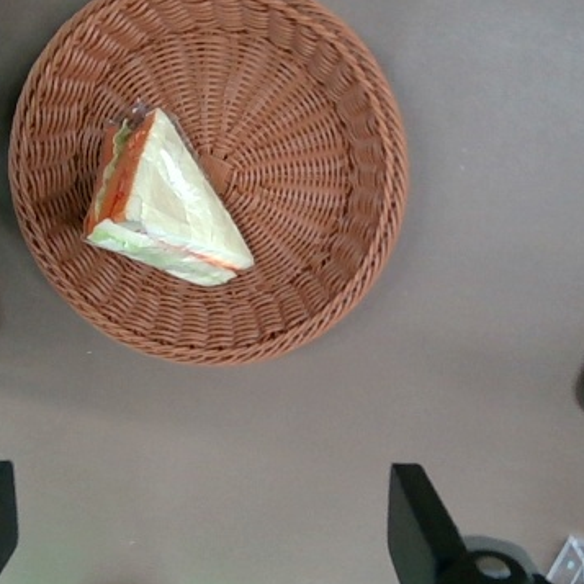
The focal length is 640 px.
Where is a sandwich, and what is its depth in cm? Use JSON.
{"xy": [157, 213], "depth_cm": 41.6}
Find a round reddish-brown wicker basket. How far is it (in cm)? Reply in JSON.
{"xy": [280, 98], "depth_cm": 47.9}
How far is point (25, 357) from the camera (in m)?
0.578
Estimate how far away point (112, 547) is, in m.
0.642
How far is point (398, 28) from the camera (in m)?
0.477
